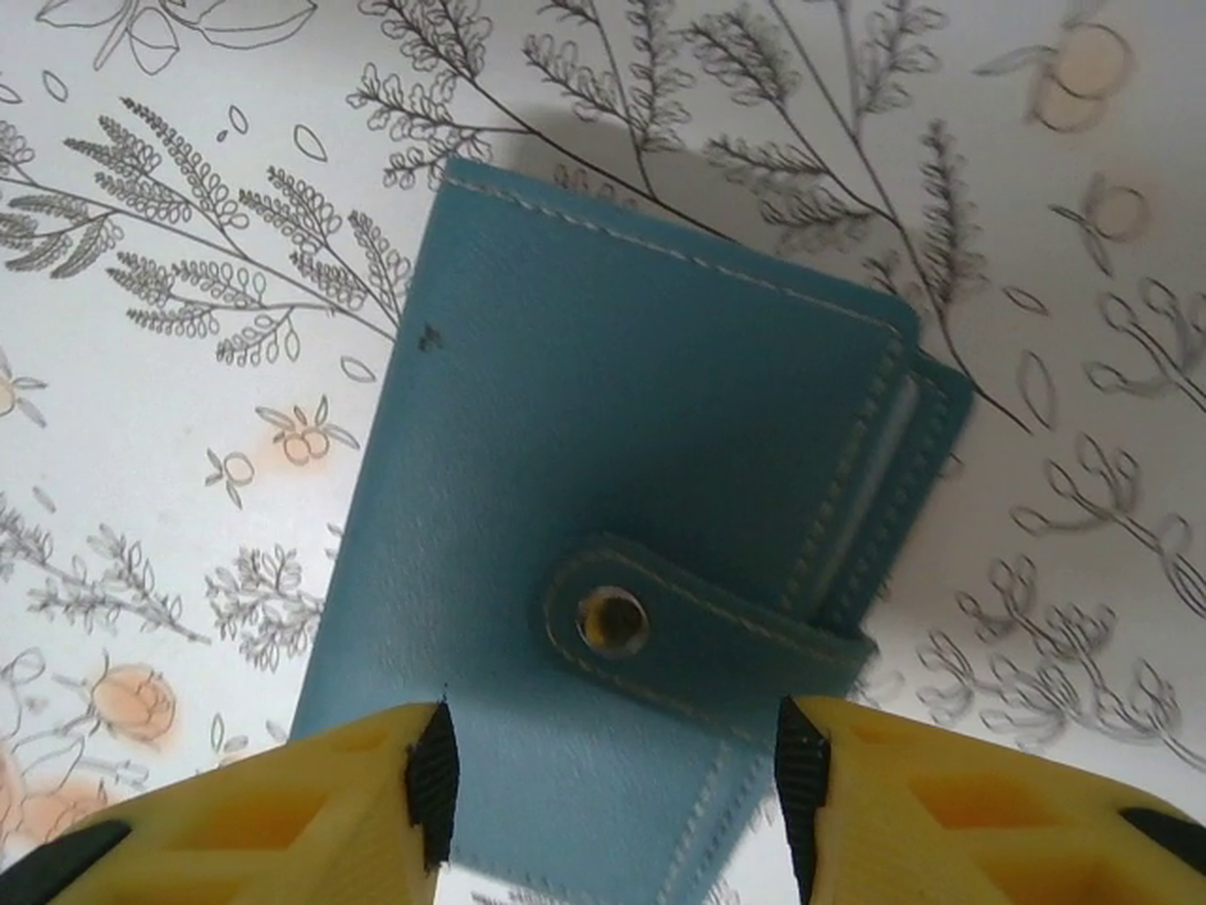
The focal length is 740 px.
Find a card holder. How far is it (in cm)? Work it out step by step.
Position in the image: (654, 457)
Edges: (363, 477), (870, 646)
Size in the image = √((870 − 363)² + (646 − 477)²) = 534 px
Physical size ≈ 7.8 cm
Depth = focal length × physical size / size in the image = 740 × 7.8 / 534 = 10.8 cm
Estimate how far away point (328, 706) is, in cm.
11.7
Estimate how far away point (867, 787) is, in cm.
6.6
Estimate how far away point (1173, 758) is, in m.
0.114
